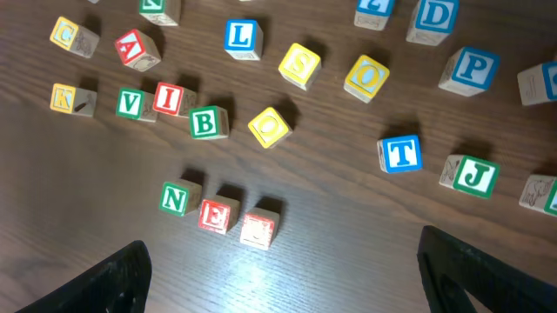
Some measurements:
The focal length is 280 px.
> Given that the green-faced block at (479, 170) won't move, must the yellow-lettered cube at (270, 129) go left or right to reach it?
A: right
B: left
A
> is the yellow-lettered cube at (270, 129) too wide for a gripper opening of 51 mm?
A: Yes
B: No
B
